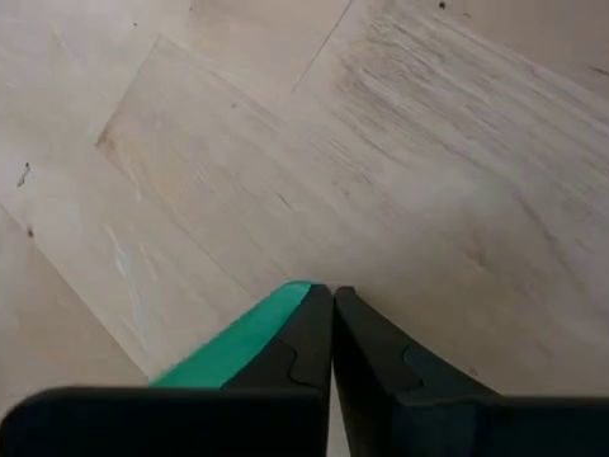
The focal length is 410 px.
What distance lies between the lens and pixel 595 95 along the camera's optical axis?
0.295ft

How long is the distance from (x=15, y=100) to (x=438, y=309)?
0.16 meters

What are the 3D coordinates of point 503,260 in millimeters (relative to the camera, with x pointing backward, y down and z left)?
(-95, 8, -46)

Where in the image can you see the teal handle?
(234, 337)

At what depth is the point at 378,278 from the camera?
0.10m

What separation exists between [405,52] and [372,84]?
0.035 ft

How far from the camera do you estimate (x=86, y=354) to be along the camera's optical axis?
0.13m

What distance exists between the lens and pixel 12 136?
5.71 inches

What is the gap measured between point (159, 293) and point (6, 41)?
0.11 meters

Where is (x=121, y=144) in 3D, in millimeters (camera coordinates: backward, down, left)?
(-130, -27, 59)

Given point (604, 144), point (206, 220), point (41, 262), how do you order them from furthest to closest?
point (41, 262) → point (206, 220) → point (604, 144)

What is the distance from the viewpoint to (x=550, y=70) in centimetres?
9.3

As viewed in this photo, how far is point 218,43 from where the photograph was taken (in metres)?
0.12

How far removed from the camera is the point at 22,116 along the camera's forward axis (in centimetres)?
14.4

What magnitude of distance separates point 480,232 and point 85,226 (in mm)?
121

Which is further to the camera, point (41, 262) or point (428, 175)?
point (41, 262)

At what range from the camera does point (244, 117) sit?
11.6 centimetres

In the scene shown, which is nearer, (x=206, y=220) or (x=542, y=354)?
(x=542, y=354)
